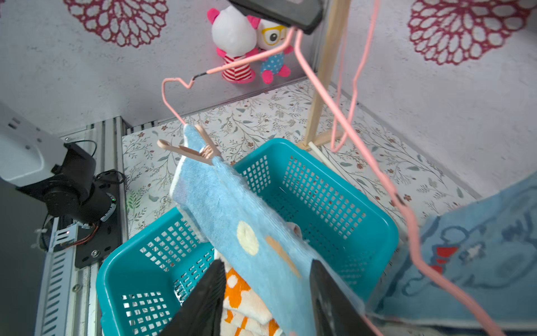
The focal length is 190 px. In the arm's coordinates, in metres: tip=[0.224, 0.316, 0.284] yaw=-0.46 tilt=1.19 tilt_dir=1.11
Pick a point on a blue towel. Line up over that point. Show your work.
Blue towel: pixel (228, 212)
Spot straight below the gripper: (267, 310)
Gap right in the picture ≈ -0.048 m
Gap up in the picture ≈ 0.086 m
Picture right, in the arm's axes = (cos(yaw), sin(yaw)) = (cos(-0.46), sin(-0.46)) = (0.896, -0.444)
Picture up, in the arm's axes = (-sin(yaw), cos(yaw)) = (0.444, 0.896)
Move = gap right × picture right + gap up × picture up = -0.048 × (0.896, -0.444) + 0.086 × (0.444, 0.896) = (-0.005, 0.098) m
Target = tip + move = (0.224, 0.316) + (-0.005, 0.098) = (0.219, 0.414) m
Length of the move = √((-0.005)² + 0.098²) = 0.098 m
Lined up before moving (within 0.02 m)? 0.098 ≥ 0.02, so no
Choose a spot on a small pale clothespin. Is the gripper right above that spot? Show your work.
Small pale clothespin: pixel (209, 152)
Spot straight below the gripper: (267, 310)
Gap right in the picture ≈ -0.064 m
Gap up in the picture ≈ 0.120 m
Picture right, in the arm's axes = (cos(yaw), sin(yaw)) = (cos(-0.46), sin(-0.46)) = (0.896, -0.444)
Picture up, in the arm's axes = (-sin(yaw), cos(yaw)) = (0.444, 0.896)
Move = gap right × picture right + gap up × picture up = -0.064 × (0.896, -0.444) + 0.120 × (0.444, 0.896) = (-0.004, 0.136) m
Target = tip + move = (0.224, 0.316) + (-0.004, 0.136) = (0.220, 0.452) m
Length of the move = √((-0.004)² + 0.136²) = 0.136 m
Lined up (within 0.02 m)? 0.136 ≥ 0.02, so no
